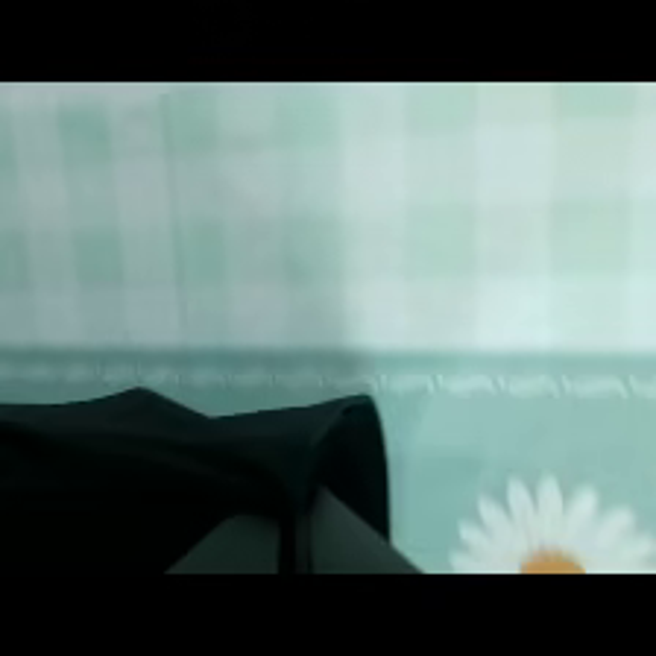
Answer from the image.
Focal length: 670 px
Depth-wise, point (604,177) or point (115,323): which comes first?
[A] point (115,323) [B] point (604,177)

[B]

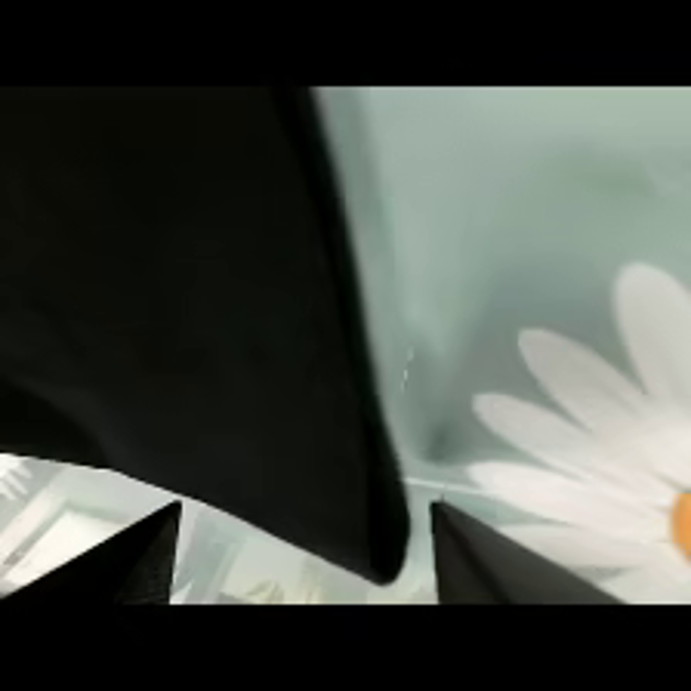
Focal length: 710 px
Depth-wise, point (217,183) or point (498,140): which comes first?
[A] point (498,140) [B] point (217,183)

[A]

